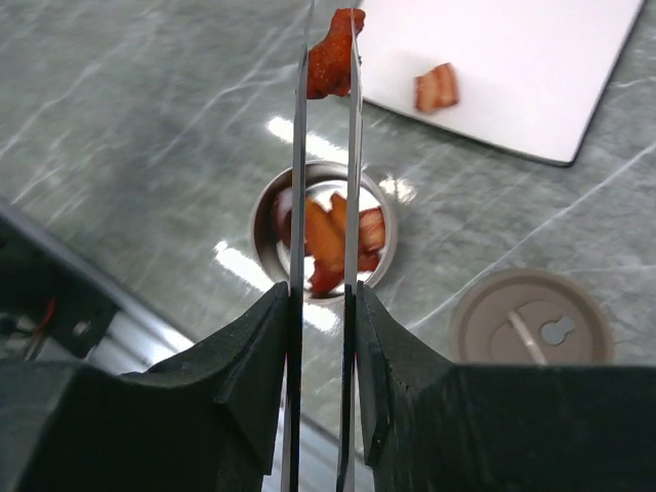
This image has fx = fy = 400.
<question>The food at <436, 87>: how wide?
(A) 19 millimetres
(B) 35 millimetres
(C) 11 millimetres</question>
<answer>B</answer>
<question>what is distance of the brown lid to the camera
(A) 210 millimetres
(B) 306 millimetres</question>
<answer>B</answer>
